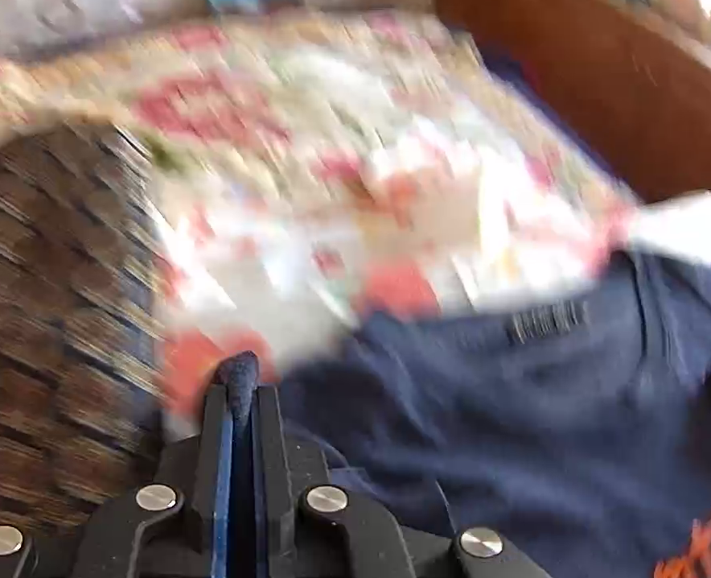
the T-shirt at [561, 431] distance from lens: 208mm.
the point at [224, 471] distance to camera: 82mm.
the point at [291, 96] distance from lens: 895mm.
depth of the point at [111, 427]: 112mm.
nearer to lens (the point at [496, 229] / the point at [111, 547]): The point at [111, 547].
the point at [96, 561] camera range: 54mm.
